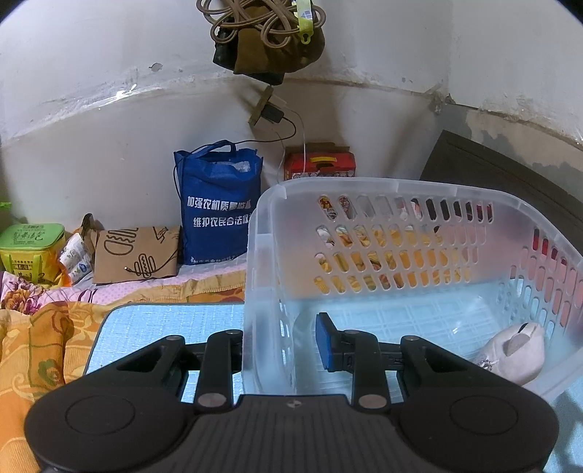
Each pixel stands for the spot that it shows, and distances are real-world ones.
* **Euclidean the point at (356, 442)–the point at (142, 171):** 88.6 cm.
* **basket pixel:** (401, 189)
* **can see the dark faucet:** No.
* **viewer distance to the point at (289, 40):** 45.4 cm.
